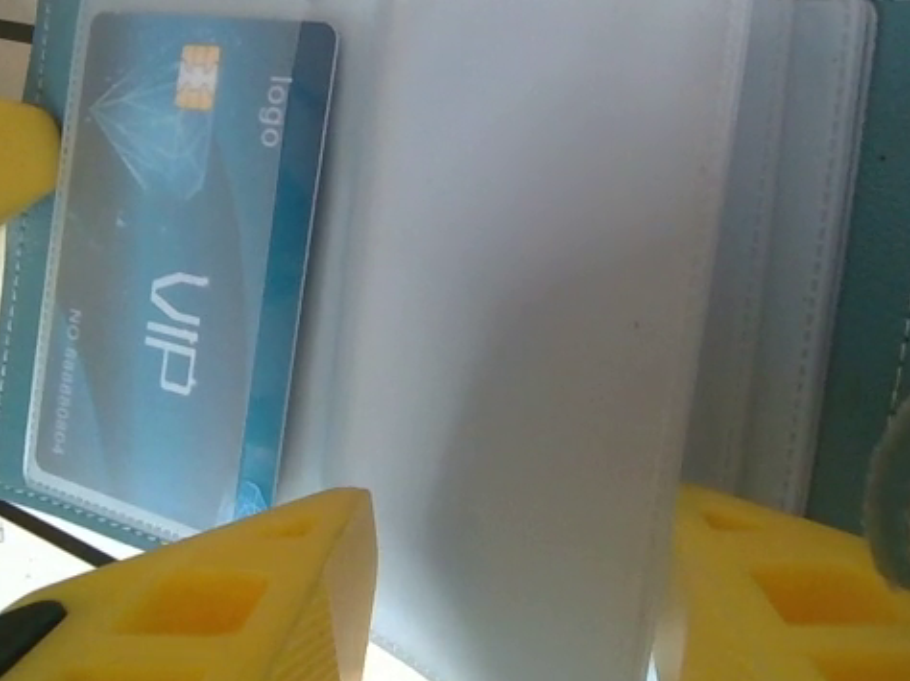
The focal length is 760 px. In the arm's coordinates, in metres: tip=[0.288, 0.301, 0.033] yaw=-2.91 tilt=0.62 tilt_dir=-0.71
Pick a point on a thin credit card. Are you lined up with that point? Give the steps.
Thin credit card: pixel (194, 117)
Where the gripper would land if it went straight down: (507, 525)
Gap right in the picture ≈ -0.059 m
Gap up in the picture ≈ 0.058 m
Picture right, in the arm's axes = (cos(yaw), sin(yaw)) = (cos(-2.91), sin(-2.91)) = (-0.973, -0.230)
Picture up, in the arm's axes = (-sin(yaw), cos(yaw)) = (0.230, -0.973)
Move = gap right × picture right + gap up × picture up = -0.059 × (-0.973, -0.230) + 0.058 × (0.230, -0.973) = (0.071, -0.043) m
Target = tip + move = (0.288, 0.301) + (0.071, -0.043) = (0.359, 0.258) m
Distance to move = √(0.071² + (-0.043)²) = 0.083 m
Lined up (within 0.02 m)? 0.083 ≥ 0.02, so no
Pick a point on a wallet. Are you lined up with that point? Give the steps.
Wallet: pixel (609, 200)
Where the gripper would land if it went straight down: (507, 525)
Gap right in the picture ≈ 0.015 m
Gap up in the picture ≈ 0.040 m
Picture right, in the arm's axes = (cos(yaw), sin(yaw)) = (cos(-2.91), sin(-2.91)) = (-0.973, -0.230)
Picture up, in the arm's axes = (-sin(yaw), cos(yaw)) = (0.230, -0.973)
Move = gap right × picture right + gap up × picture up = 0.015 × (-0.973, -0.230) + 0.040 × (0.230, -0.973) = (-0.005, -0.042) m
Target = tip + move = (0.288, 0.301) + (-0.005, -0.042) = (0.283, 0.259) m
Distance to move = √((-0.005)² + (-0.042)²) = 0.042 m
Lined up (within 0.02 m)? 0.042 ≥ 0.02, so no
